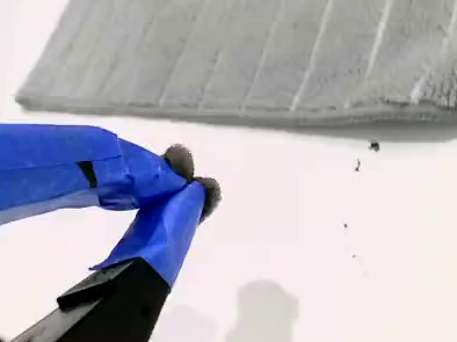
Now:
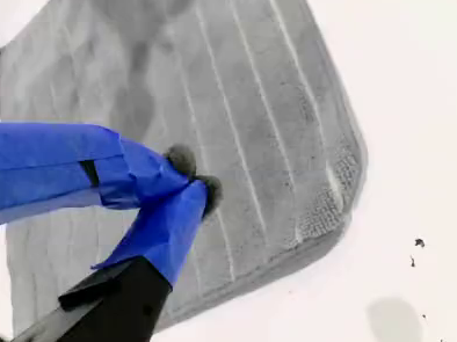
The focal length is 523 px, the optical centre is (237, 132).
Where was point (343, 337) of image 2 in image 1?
[247, 215]
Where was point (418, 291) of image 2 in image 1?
[351, 181]
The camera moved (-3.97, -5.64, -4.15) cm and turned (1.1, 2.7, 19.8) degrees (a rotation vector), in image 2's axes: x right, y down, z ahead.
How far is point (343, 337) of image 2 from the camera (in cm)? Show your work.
In image 1: (247, 215)
Lens distortion: small
With the camera's turn undone = (247, 215) rotated by (-1.1, -2.7, -19.8) degrees = (252, 221)
Shift in y = 221 - 337 = -116 px
Pixels from centre = 221 - 132 = 89 px
Depth = (focal length · move down - pixels from centre · move ahead) / shift = (523 · (-5.64) - 89 · (-4.15)) / (-116) = (-2949.72 - (-369.35)) / (-116) = -2580.37 / (-116) = 22.2 cm
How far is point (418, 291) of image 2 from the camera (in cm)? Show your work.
In image 1: (351, 181)
Lens distortion: small
With the camera's turn undone = (351, 181) rotated by (-1.1, -2.7, -19.8) degrees = (337, 153)
Shift in y = 153 - 291 = -138 px
Pixels from centre = 153 - 132 = 21 px
Depth = (focal length · move down - pixels from centre · move ahead) / shift = (523 · (-5.64) - 21 · (-4.15)) / (-138) = (-2949.72 - (-87.15)) / (-138) = -2862.57 / (-138) = 20.7 cm
